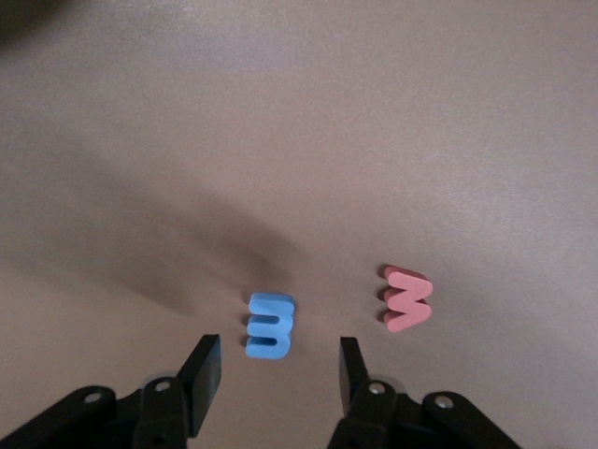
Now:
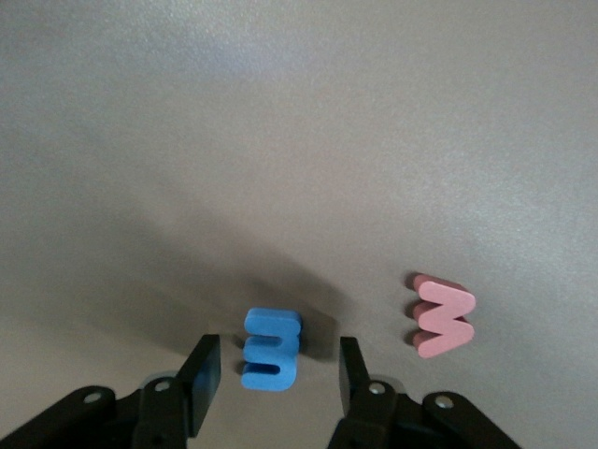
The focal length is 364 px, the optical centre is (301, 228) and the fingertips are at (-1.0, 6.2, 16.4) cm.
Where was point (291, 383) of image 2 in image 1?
[286, 353]
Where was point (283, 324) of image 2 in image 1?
[280, 306]
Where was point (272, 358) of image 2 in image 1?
[270, 333]
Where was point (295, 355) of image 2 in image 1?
[289, 331]
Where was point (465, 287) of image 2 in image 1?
[425, 276]
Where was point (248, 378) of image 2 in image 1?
[250, 349]
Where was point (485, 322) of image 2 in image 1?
[441, 303]
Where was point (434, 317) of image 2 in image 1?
[400, 300]
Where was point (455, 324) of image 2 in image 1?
[417, 305]
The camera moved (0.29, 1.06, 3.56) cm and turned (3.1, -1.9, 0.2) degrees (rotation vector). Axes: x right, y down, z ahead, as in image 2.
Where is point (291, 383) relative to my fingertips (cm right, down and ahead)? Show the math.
In image 1: (286, 353)
Lens distortion: small
Without the rotation = (286, 353) rotated by (-3.1, 1.9, -0.2) degrees = (298, 375)
Shift in y = 375 - 383 = -8 px, too small to triangulate
Depth by eye ≈ 16.0 cm
Right of the camera = (x - centre x) * depth / focal length = (291 - 301) * 16.0 / 364 = -0.4 cm
Down from the camera = (y - centre y) * depth / focal length = (383 - 228) * 16.0 / 364 = 6.8 cm
Offset = (right, down, depth) - fingertips = (-0.4, 6.8, 16.0) - (-1.0, 6.2, 16.4) = (0.6, 0.6, -0.4) cm
Would the fingertips close on that exact spot? yes
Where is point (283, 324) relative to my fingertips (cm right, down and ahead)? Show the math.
In image 1: (280, 306)
Lens distortion: small
Without the rotation = (280, 306) rotated by (-3.1, 1.9, -0.2) degrees = (292, 327)
Shift in x = 292 - 283 = 9 px, too small to triangulate
Depth by eye ≈ 15.3 cm
Right of the camera = (x - centre x) * depth / focal length = (283 - 301) * 15.3 / 364 = -0.8 cm
Down from the camera = (y - centre y) * depth / focal length = (324 - 228) * 15.3 / 364 = 4.0 cm
Offset = (right, down, depth) - fingertips = (-0.8, 4.0, 15.3) - (-1.0, 6.2, 16.4) = (0.2, -2.2, -1.1) cm
Would the fingertips close on that exact spot? no
